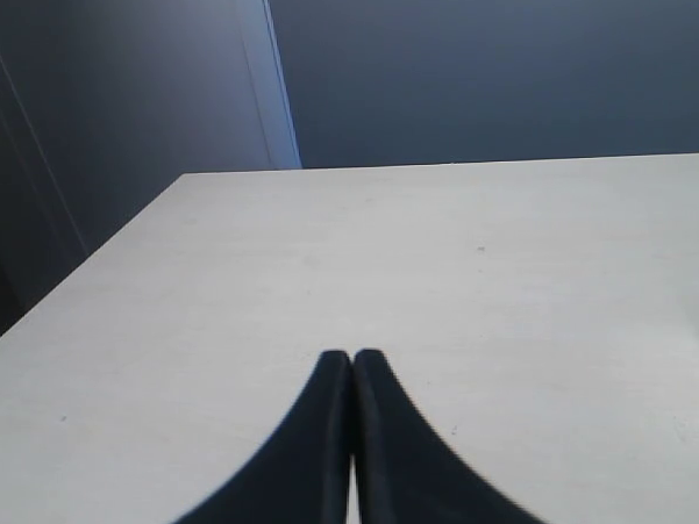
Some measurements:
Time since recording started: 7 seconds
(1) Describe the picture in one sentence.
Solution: A dark gripper points over a nearly empty white table, with dark blue-grey surfaces behind it.
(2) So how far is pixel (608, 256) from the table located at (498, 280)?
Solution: 4.0 inches
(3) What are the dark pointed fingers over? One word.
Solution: Table
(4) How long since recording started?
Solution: 7 seconds
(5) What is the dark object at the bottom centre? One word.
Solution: Gripper
